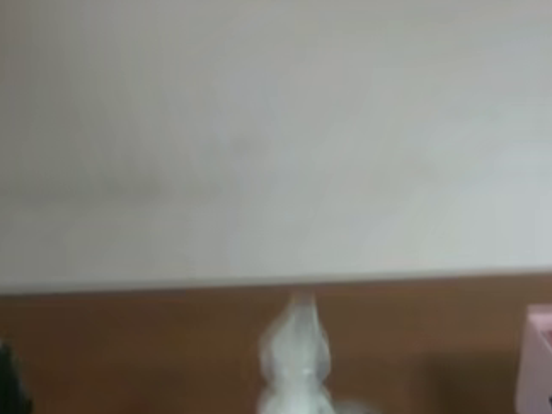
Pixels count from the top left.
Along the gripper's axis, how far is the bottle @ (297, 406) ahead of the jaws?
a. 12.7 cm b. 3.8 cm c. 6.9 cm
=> a. 12.7 cm
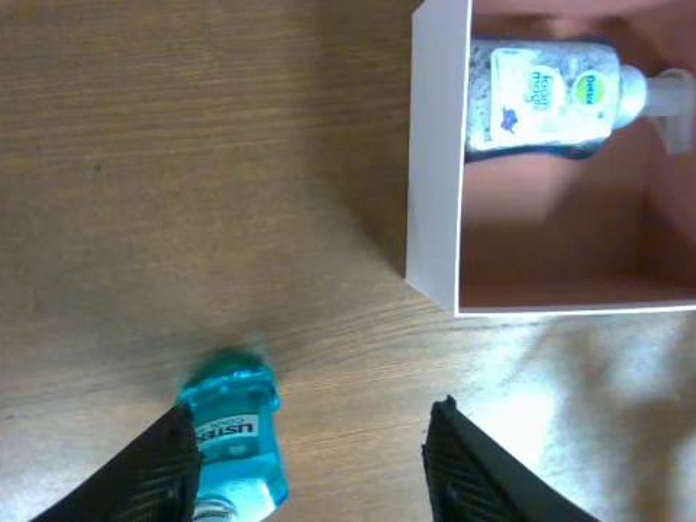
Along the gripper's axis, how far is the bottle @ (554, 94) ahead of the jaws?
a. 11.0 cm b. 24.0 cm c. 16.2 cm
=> b. 24.0 cm
